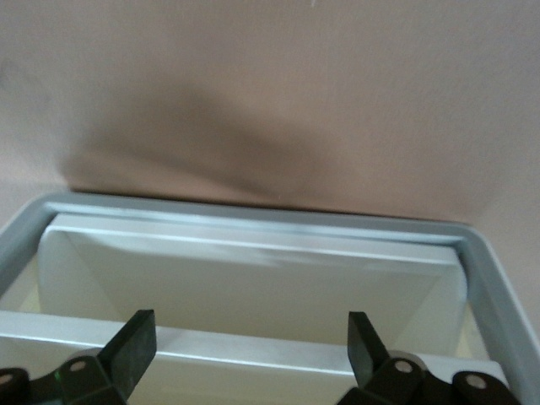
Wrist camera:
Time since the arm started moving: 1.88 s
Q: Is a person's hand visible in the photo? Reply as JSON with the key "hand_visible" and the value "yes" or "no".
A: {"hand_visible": "no"}
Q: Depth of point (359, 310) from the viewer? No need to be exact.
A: Approx. 0.24 m.
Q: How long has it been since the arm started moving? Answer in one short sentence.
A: It has been 1.88 s since the arm started moving.
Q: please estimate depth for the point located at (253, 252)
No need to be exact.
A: Approx. 0.20 m.
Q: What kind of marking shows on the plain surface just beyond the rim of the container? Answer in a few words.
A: a dark, blurry shadow
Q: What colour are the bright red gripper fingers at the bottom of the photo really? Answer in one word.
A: Black
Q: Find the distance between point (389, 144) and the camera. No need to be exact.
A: Approx. 0.17 m.
